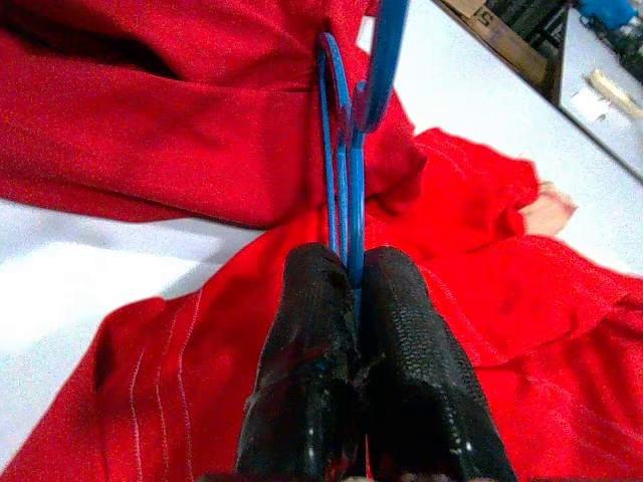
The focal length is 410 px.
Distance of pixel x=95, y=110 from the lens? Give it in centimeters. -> 16.8 cm.
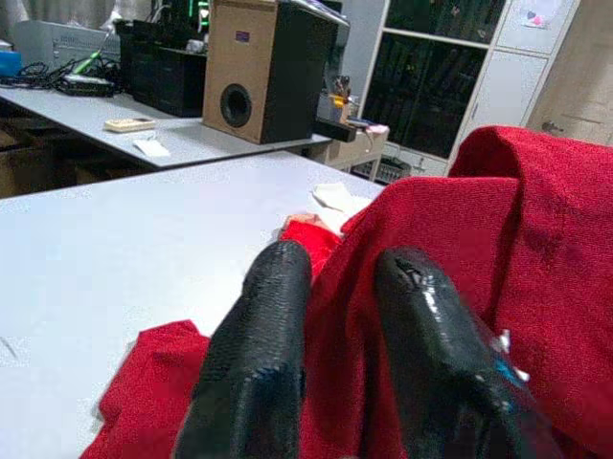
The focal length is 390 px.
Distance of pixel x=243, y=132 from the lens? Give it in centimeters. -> 103.9 cm.
